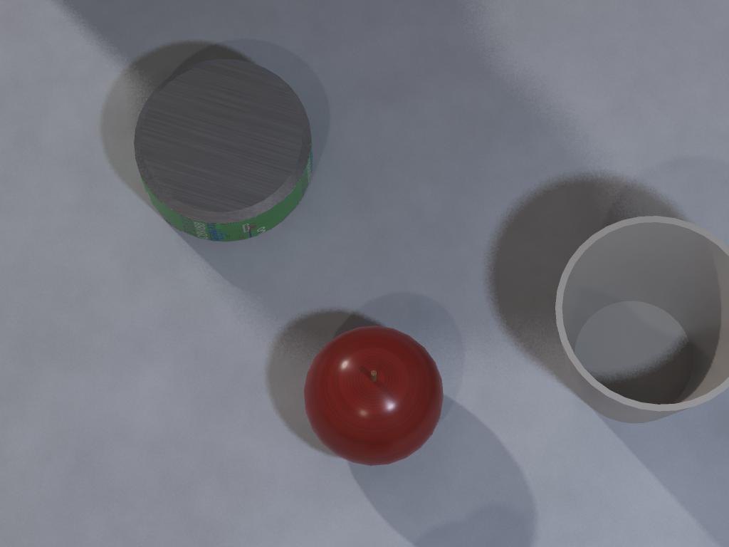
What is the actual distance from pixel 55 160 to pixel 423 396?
9.04 inches

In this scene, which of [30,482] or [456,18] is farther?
[456,18]

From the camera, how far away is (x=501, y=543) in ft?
2.732

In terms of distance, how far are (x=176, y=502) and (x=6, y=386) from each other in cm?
10.0

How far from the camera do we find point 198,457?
2.775 feet

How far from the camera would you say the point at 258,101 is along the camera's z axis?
0.864 meters

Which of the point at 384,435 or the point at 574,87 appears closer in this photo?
the point at 384,435

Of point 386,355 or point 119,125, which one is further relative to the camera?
point 119,125

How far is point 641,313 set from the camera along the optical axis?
86.3 centimetres

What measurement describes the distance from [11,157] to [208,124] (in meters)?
0.107

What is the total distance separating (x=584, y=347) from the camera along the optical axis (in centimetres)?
85.8

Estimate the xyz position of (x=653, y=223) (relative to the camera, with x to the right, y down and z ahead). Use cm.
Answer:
(12.8, -2.2, 79.9)

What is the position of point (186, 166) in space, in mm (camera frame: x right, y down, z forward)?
(-85, -51, 854)

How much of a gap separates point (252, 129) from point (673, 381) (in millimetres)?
234

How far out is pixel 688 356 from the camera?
856 millimetres

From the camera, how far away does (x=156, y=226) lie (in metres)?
0.882

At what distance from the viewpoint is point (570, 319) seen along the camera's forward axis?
32.50 inches
